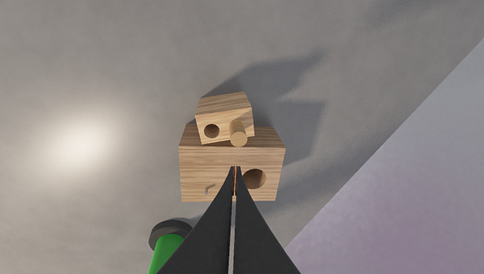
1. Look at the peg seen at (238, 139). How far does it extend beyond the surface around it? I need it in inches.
1.4
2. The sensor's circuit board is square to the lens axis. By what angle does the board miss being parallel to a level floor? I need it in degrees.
27
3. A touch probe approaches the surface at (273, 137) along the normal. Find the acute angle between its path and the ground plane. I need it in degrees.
0
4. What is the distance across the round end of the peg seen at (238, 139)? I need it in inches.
0.7
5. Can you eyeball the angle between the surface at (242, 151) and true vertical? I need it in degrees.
90
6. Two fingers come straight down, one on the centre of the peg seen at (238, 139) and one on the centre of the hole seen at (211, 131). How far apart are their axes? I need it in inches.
1.2
